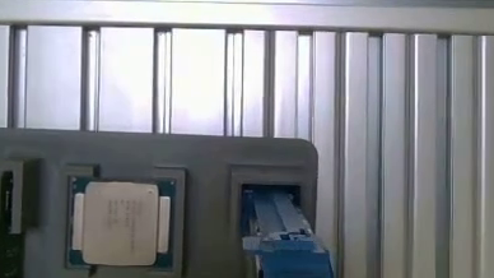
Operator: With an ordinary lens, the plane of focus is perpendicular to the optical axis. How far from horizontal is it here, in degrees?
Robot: ~3 deg
